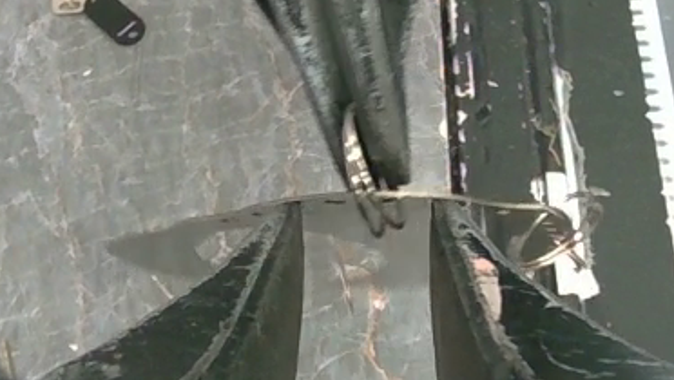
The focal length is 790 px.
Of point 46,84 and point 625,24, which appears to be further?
point 46,84

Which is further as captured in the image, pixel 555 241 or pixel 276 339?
pixel 555 241

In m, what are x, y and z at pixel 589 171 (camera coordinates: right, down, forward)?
(0.144, -0.011, 0.441)

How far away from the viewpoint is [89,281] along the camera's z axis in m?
0.456

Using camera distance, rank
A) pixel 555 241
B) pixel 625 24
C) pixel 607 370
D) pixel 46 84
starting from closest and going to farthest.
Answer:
pixel 607 370
pixel 555 241
pixel 625 24
pixel 46 84

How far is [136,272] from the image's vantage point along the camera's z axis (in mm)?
455

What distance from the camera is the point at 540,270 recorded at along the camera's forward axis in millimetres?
431

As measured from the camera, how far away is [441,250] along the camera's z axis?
124 millimetres

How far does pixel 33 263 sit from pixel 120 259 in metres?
0.051

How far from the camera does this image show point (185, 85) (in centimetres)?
48.6

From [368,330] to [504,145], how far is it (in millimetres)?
131

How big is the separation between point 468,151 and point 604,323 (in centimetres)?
12.0

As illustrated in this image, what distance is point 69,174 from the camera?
1.564ft

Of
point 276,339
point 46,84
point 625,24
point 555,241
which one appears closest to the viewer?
point 276,339

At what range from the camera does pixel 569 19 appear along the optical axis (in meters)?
0.470

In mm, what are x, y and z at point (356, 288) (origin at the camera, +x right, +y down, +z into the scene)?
(11, 53, 438)

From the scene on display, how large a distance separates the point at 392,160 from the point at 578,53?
0.363 metres

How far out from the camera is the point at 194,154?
47.2cm

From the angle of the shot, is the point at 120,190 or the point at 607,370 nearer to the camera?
the point at 607,370

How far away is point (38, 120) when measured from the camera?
1.608 ft

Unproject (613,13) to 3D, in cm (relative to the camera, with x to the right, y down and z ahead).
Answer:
(17.1, -10.9, 46.7)

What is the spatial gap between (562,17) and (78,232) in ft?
1.040

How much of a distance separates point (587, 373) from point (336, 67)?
7.4 centimetres
